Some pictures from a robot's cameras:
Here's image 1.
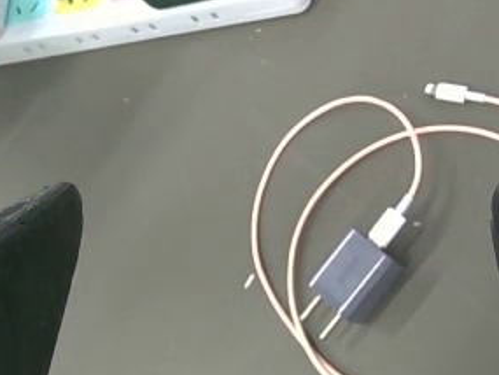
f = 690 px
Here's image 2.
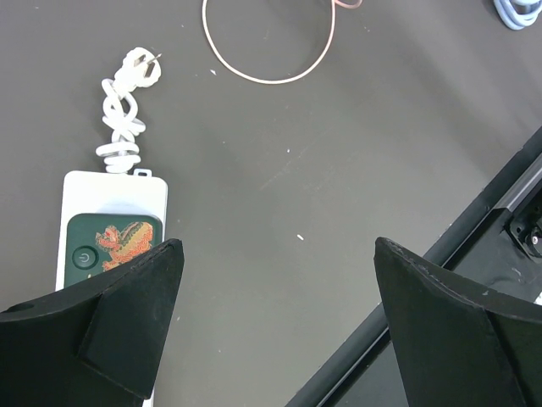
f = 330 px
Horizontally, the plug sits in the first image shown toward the right.
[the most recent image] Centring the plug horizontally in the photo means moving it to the right.
